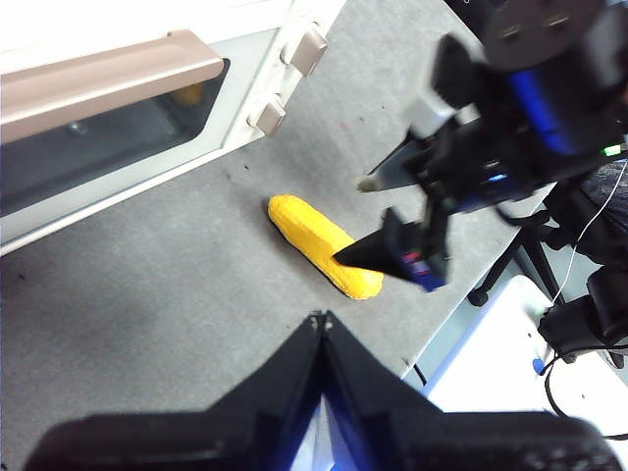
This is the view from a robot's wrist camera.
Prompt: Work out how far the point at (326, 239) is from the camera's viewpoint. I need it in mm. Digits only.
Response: 410

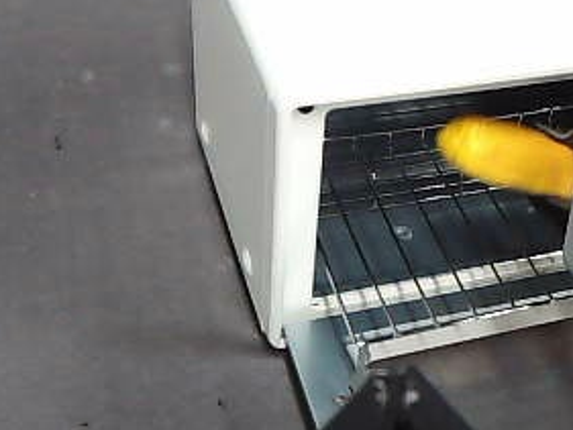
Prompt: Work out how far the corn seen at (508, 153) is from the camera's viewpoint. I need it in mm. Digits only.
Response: 438

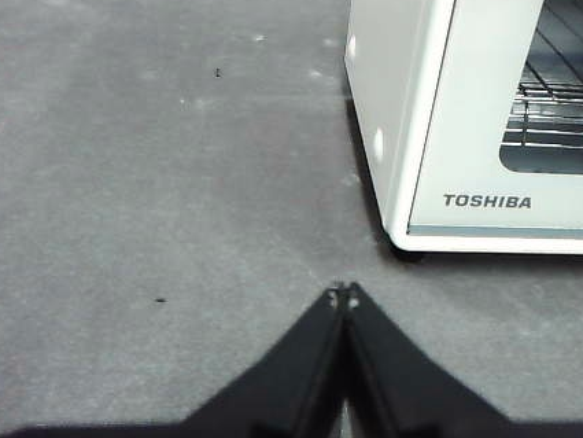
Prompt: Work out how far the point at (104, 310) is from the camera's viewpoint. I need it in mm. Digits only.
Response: 279

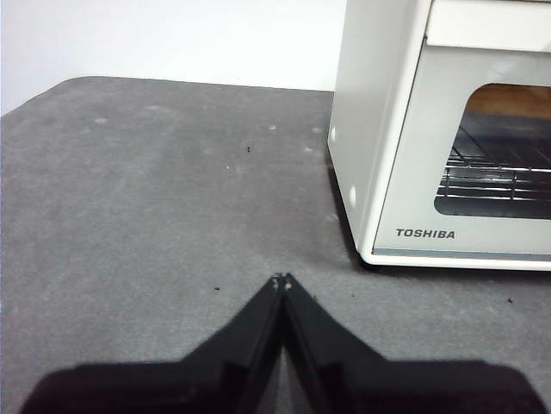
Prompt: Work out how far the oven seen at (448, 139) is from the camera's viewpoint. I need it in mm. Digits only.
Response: 230

